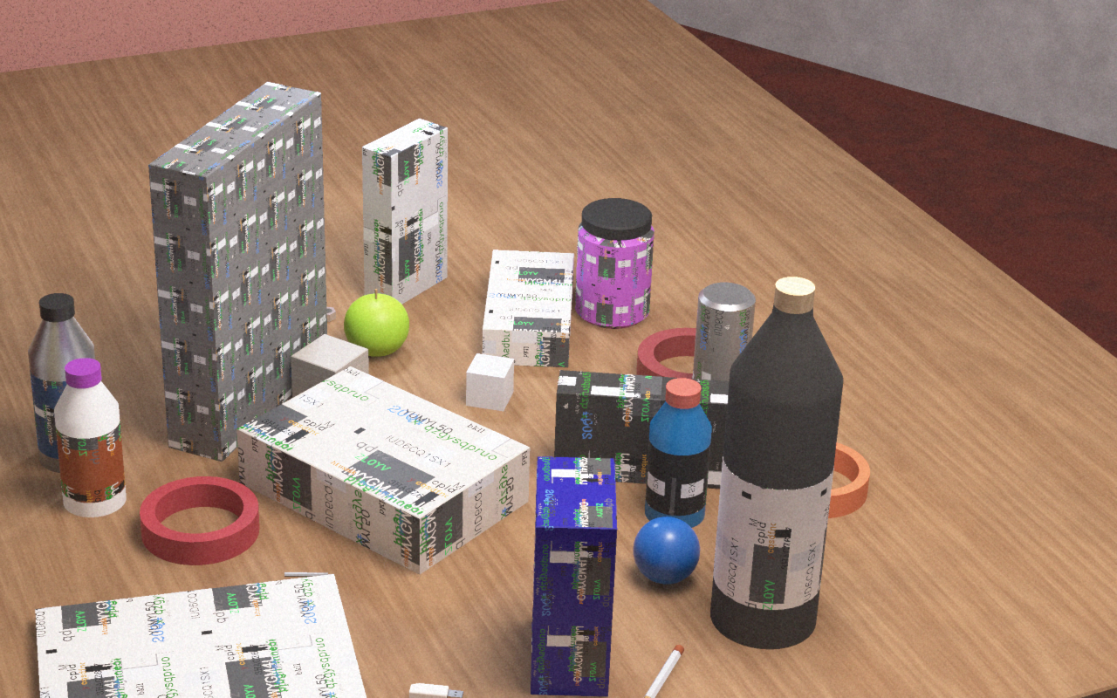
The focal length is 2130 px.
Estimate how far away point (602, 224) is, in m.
2.13
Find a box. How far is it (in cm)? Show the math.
Location: (529, 308)
Endpoints: (486, 306), (571, 310)
Size in pixels = √((571 − 486)² + (310 − 306)²) = 85 px
Physical size ≈ 8.5 cm
Depth = focal length × physical size / size in pixels = 2130 × 8.5 / 85 = 213.0 cm
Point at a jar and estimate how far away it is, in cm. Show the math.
Location: (614, 263)
Endpoints: (612, 328), (617, 198)
Size in pixels = √((617 − 612)² + (328 − 198)²) = 130 px
Physical size ≈ 13.3 cm
Depth = focal length × physical size / size in pixels = 2130 × 13.3 / 130 = 217.9 cm
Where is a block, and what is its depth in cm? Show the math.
Location: (489, 382)
Endpoints: (486, 407), (493, 355)
Size in pixels = √((493 − 486)² + (407 − 355)²) = 52 px
Physical size ≈ 5.1 cm
Depth = focal length × physical size / size in pixels = 2130 × 5.1 / 52 = 208.9 cm
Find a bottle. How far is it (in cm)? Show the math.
Location: (679, 455)
Endpoints: (674, 516), (684, 378)
Size in pixels = √((684 − 674)² + (516 − 378)²) = 138 px
Physical size ≈ 12.5 cm
Depth = focal length × physical size / size in pixels = 2130 × 12.5 / 138 = 192.9 cm
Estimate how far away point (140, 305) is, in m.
2.20
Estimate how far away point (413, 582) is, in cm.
179.7
